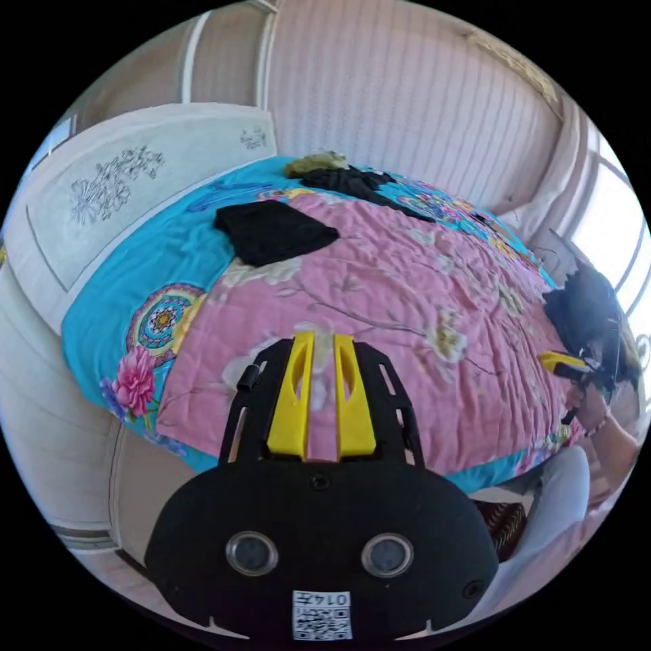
Camera distance of the spot at <487, 405>? Reply in plain English.
Answer: The camera is separated from the spot at <487, 405> by 28.8 cm.
Which is the closer of the two, the spot at <260, 215> or the spot at <269, 442>? Reply in plain English.
Answer: When the spot at <260, 215> and the spot at <269, 442> are compared by distance to the camera, the closer is the spot at <269, 442>.
Say whether the spot at <277, 295> is located less than 50 cm from the camera that shot this. Yes or no?
Answer: Yes
How far back from the lens is the spot at <336, 224>? Reply in plain English.
Answer: The spot at <336, 224> lies at roughly 57.1 cm from the camera.
What distance is the spot at <188, 271> from the camera at? Reply in plain English.
Answer: The picture puts the spot at <188, 271> at a depth of 39.8 cm.
